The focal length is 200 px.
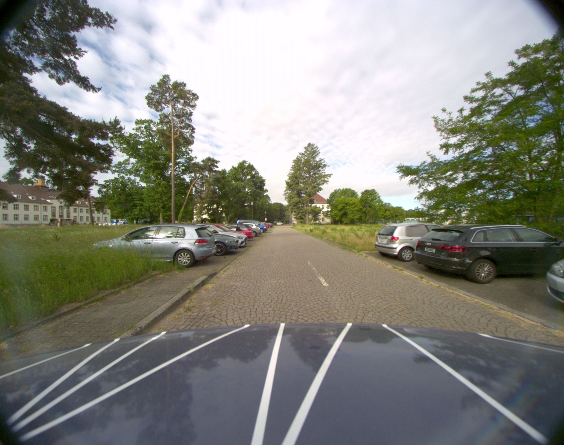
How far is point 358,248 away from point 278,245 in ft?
17.6

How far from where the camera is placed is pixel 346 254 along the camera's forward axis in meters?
10.8

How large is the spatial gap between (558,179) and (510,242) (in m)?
6.09

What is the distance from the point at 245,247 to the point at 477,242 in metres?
11.3

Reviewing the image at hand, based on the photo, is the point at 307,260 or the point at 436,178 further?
the point at 436,178

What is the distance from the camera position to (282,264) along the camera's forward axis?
306 inches

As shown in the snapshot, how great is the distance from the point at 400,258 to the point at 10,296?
31.7 ft

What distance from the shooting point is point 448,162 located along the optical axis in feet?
40.6

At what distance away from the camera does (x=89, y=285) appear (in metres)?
4.03

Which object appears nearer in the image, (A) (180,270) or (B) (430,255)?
(B) (430,255)

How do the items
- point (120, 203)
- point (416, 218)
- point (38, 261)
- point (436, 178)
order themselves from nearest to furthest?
point (38, 261), point (436, 178), point (416, 218), point (120, 203)

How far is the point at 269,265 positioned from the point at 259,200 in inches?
2869

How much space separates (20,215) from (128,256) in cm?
11505

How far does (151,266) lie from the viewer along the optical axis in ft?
18.7

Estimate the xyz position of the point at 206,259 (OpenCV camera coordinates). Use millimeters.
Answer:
(-2670, 1199, 6885)

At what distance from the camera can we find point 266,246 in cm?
1374

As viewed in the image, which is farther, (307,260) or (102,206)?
(102,206)

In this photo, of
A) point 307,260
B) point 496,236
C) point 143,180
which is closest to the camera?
point 496,236

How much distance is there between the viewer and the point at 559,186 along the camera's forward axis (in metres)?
8.21

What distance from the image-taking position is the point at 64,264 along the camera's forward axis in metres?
3.87

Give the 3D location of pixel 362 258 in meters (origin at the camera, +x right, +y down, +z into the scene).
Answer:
(3.81, 1.64, 9.49)

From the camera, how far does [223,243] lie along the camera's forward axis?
9.24 metres

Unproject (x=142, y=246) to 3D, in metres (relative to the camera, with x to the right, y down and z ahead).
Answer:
(-4.30, 0.66, 6.04)
